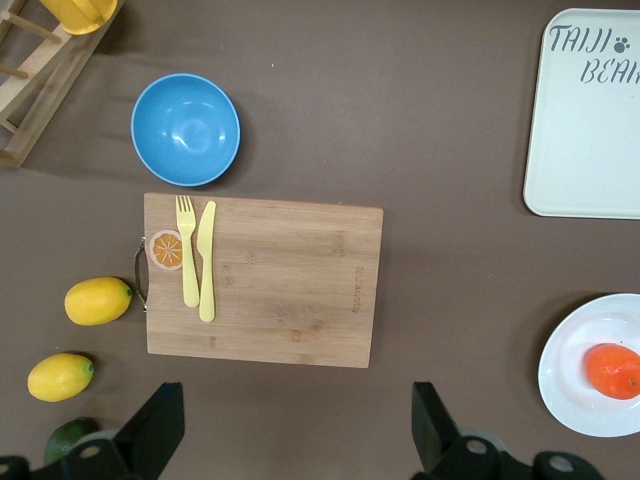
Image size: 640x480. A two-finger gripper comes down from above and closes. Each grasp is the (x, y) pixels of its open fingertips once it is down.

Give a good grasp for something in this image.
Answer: [[83, 272], [119, 324]]

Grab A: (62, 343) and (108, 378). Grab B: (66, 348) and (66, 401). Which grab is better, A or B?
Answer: B

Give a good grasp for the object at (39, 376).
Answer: [[42, 351], [85, 396]]

